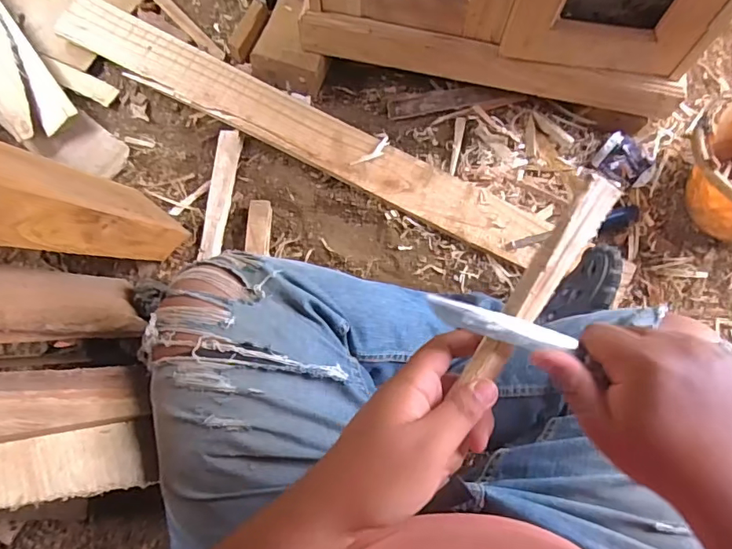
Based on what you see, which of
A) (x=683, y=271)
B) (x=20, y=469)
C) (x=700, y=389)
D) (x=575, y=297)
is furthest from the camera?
(x=683, y=271)

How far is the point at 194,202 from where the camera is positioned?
33.75 inches

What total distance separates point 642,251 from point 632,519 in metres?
0.512

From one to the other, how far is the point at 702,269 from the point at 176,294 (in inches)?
32.05

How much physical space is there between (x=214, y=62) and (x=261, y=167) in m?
0.208

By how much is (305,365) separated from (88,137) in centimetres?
64.1

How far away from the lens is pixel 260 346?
0.487 meters

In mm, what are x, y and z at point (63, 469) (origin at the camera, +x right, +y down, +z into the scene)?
(-260, 168, 443)

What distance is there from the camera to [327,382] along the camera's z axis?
497mm

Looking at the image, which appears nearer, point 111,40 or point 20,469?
point 20,469

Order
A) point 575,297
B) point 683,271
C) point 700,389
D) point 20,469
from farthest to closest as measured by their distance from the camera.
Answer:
point 683,271 → point 575,297 → point 20,469 → point 700,389

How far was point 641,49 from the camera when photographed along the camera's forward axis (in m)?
0.765

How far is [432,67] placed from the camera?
0.863m

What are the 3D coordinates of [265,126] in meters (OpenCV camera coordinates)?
(-0.169, -0.249, 0.877)

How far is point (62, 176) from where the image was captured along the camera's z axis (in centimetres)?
61.2

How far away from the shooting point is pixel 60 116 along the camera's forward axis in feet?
2.865

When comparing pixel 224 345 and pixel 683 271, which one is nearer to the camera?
pixel 224 345

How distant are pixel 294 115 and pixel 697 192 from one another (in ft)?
2.213

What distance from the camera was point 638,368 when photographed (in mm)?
292

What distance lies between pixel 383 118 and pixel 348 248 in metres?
0.249

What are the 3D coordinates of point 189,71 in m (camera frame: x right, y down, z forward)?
(-0.304, -0.349, 0.905)

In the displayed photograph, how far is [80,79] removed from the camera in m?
0.909

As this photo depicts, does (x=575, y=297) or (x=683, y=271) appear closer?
(x=575, y=297)
